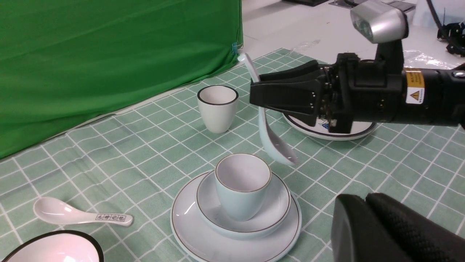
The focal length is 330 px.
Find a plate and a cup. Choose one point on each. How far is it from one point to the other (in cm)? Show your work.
Plate: at (209, 246), depth ≈ 42.1 cm
Cup: at (242, 172), depth ≈ 45.3 cm
Offset across the image ≈ 10.2 cm
Depth offset = 45.3 - 42.1 = 3.2 cm
Distance = √(offset across the image² + depth offset²) = √(10.2² + 3.2²) = 10.7 cm
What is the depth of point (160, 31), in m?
0.705
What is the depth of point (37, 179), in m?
0.525
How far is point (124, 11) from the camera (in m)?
0.630
